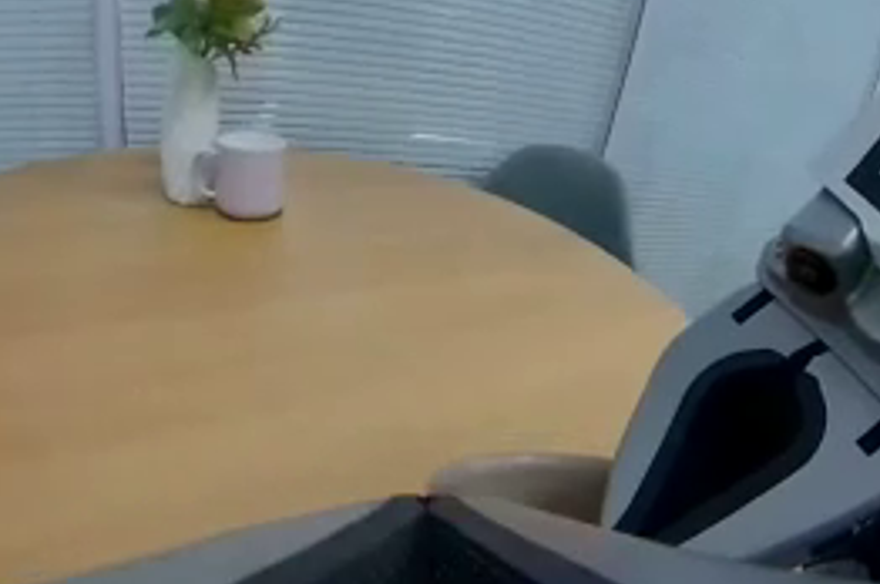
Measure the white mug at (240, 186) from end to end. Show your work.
True span ~ 10.4 cm
Edge pixels: (240, 132), (240, 219)
Apparent span = 219 - 132 = 87 px
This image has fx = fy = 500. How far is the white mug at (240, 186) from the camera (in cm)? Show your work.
Distance from the camera = focal length * true span / apparent span = 500 * 10.4 / 87 = 59.8 cm
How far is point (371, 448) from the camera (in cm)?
32.9
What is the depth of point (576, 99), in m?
1.096
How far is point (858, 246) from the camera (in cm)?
11.9
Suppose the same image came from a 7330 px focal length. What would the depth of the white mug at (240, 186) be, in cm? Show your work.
Distance from the camera = focal length * true span / apparent span = 7330 * 10.4 / 87 = 876.2 cm
